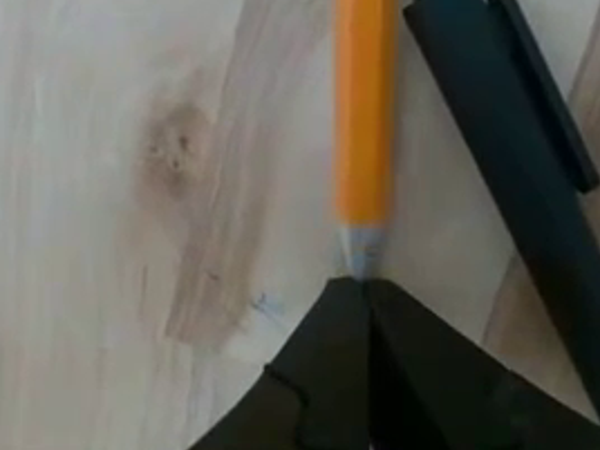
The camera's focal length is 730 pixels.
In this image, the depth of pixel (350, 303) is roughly 9.6 centimetres.
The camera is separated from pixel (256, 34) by 10.4 centimetres.
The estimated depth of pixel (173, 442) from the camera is 12.1 centimetres.
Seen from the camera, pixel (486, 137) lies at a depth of 9.6 centimetres.
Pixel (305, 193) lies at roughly 10.8 centimetres from the camera.
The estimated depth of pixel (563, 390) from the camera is 10.6 centimetres.
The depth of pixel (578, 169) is 9.8 centimetres.
